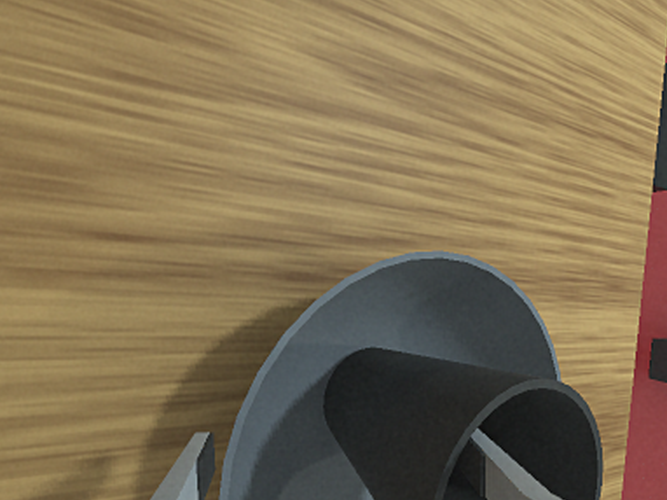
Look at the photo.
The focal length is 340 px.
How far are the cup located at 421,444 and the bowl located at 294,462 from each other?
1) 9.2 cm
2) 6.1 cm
1
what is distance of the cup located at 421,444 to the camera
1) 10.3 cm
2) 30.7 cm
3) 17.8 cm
1
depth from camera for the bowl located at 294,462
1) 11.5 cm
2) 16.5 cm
2
